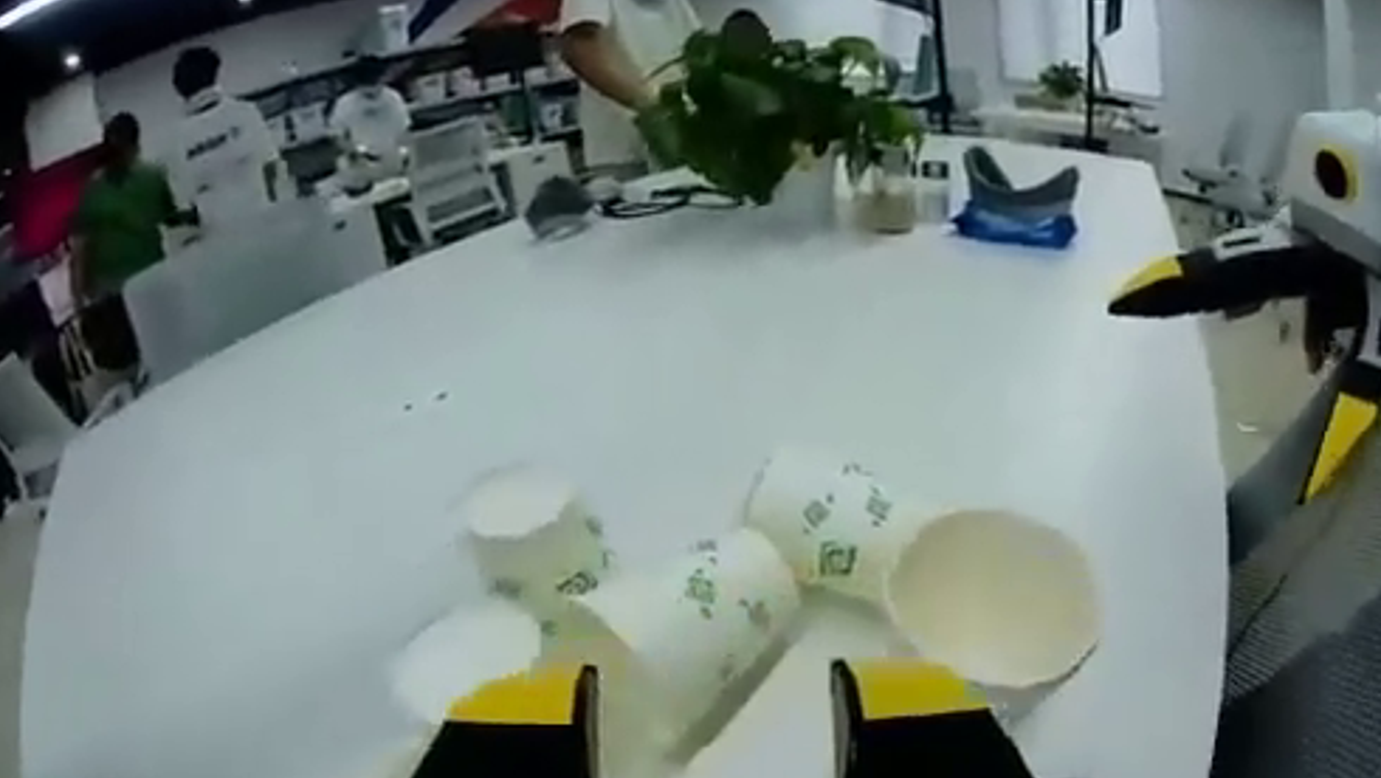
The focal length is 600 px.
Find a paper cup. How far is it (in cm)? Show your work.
Position in the image: (841, 528)
Opposite edges: (802, 582), (861, 469)
Span in the image = sqrt((861 - 802)**2 + (582 - 469)**2) = 127 px
Actual span ~ 5.7 cm
Distance = focal length * actual span / span in the image = 600 * 5.7 / 127 = 26.9 cm
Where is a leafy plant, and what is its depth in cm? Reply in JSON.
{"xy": [753, 105], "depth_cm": 69.2}
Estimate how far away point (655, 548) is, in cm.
32.4
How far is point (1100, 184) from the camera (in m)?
1.06
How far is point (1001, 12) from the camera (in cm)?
413.6
